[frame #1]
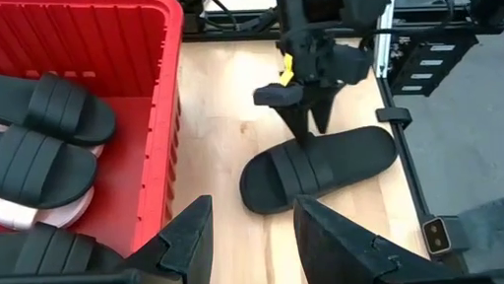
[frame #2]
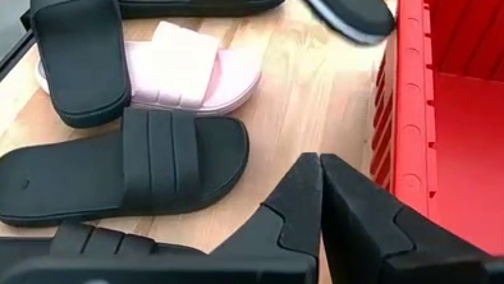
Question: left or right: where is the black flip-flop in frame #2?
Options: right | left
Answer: left

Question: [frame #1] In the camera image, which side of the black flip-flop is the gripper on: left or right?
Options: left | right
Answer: right

